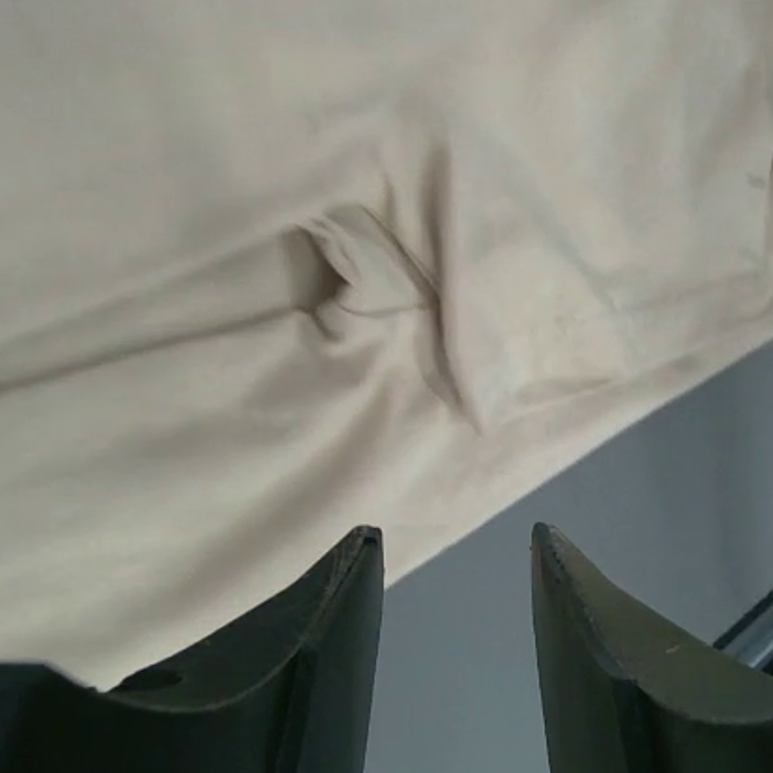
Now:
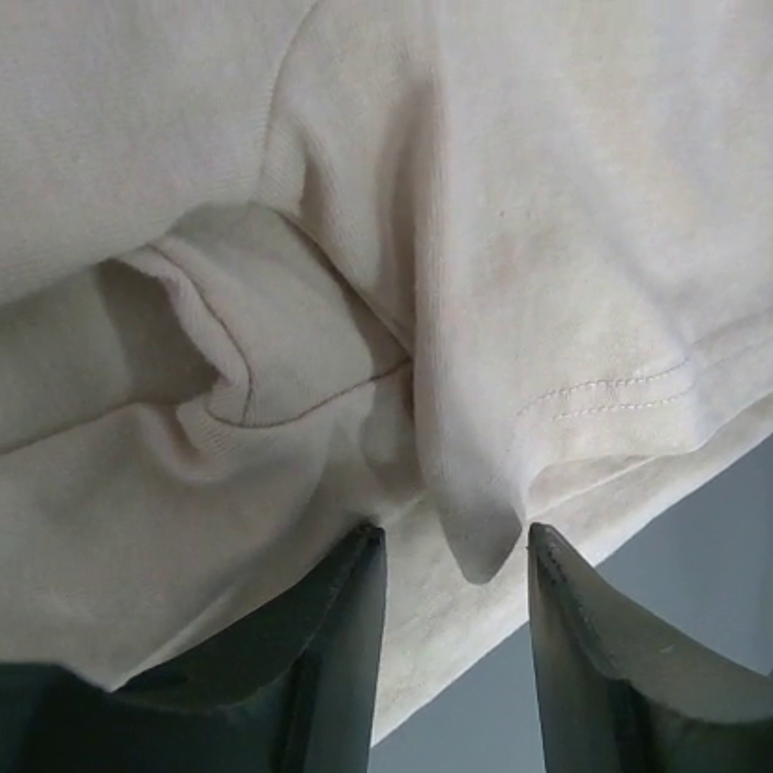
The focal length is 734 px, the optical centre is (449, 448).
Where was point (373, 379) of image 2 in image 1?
[420, 306]
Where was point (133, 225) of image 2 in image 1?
[308, 213]
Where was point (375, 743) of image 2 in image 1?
[423, 564]
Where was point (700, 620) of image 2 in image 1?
[667, 543]
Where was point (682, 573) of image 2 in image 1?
[645, 496]
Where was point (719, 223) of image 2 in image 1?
[632, 234]
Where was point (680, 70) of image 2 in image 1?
[593, 143]
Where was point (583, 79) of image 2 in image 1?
[532, 148]
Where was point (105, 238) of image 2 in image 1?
[295, 219]
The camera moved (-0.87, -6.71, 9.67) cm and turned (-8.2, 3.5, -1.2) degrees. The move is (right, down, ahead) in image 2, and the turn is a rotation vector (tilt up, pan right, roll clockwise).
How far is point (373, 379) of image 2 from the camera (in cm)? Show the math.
Match in image 1: (420, 306)
Lens distortion: small
With the camera's turn undone = (420, 306) rotated by (8.2, -3.5, 1.2) degrees = (377, 191)
Disparity in y = 191 − 379 = -188 px
Pixels from centre = 191 − 448 = -257 px
Depth = (focal length × move down − pixels from centre × move ahead) ÷ disparity = (734 × (-6.71) − (-257) × 9.67) ÷ (-188) = (-4925.14 − (-2485.19)) ÷ (-188) = -2439.95 ÷ (-188) = 13.0 cm
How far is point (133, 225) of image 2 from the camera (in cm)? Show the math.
Match in image 1: (308, 213)
Lens distortion: small
With the camera's turn undone = (308, 213) rotated by (8.2, -3.5, 1.2) degrees = (257, 83)
Disparity in y = 83 − 225 = -142 px
Pixels from centre = 83 − 448 = -365 px
Depth = (focal length × move down − pixels from centre × move ahead) ÷ disparity = (734 × (-6.71) − (-365) × 9.67) ÷ (-142) = (-4925.14 − (-3529.55)) ÷ (-142) = -1395.59 ÷ (-142) = 9.8 cm
